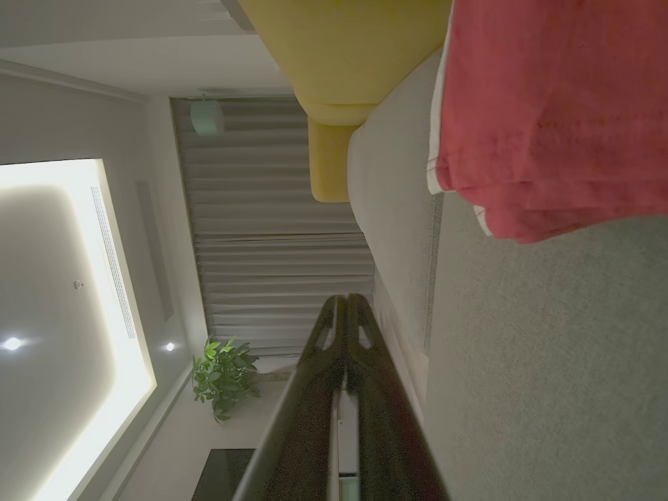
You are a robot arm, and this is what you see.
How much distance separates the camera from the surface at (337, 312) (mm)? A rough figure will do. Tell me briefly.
Somewhere near 93 millimetres.
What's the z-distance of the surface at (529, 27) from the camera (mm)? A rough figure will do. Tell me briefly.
Maybe 115 millimetres.
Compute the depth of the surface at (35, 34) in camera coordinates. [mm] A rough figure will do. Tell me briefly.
Somewhere near 1653 millimetres.
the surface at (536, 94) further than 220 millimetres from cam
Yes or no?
no
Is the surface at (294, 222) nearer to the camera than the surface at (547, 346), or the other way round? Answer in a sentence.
The surface at (547, 346) is closer.
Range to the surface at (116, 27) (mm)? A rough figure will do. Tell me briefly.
About 1644 millimetres.
